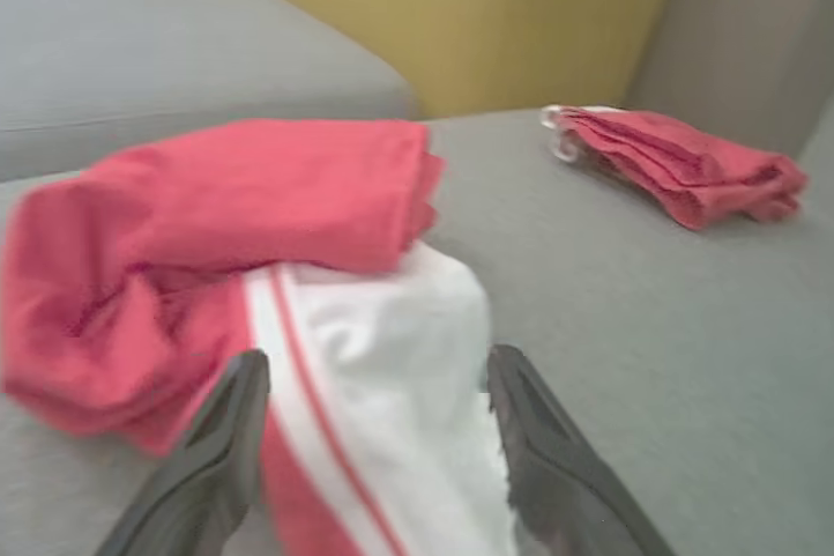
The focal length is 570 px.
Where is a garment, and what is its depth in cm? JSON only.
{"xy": [712, 179], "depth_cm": 40.2}
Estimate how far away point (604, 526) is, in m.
0.068
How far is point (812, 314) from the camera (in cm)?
34.9
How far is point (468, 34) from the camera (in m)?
0.708
